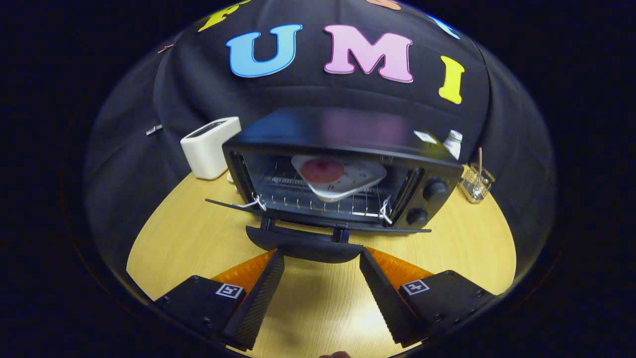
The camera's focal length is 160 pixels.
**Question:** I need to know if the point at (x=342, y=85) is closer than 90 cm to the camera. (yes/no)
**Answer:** yes

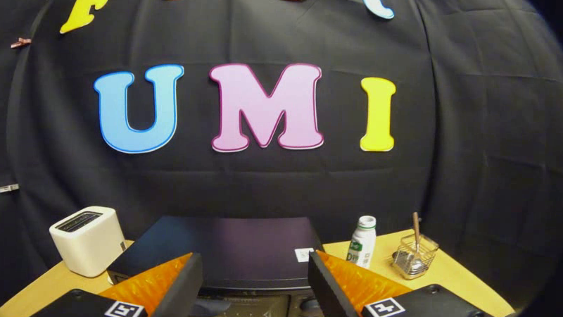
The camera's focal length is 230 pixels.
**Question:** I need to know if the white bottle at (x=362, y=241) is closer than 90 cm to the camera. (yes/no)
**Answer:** yes

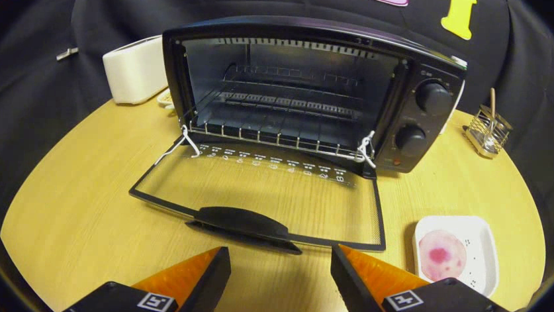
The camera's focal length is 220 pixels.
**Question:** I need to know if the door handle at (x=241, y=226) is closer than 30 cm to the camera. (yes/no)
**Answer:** yes

